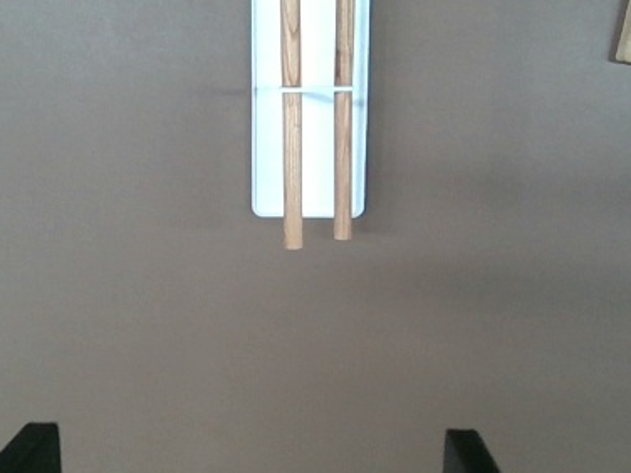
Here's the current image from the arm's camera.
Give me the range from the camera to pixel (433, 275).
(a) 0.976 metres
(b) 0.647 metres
b
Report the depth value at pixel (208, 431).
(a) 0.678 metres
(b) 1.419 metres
a
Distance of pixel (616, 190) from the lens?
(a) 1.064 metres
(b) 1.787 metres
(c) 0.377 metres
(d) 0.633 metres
d
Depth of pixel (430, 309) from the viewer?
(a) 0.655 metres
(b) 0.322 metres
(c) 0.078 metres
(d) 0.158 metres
a
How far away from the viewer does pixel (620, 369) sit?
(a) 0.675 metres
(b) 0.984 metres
a
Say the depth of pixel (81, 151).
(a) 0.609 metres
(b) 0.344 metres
a
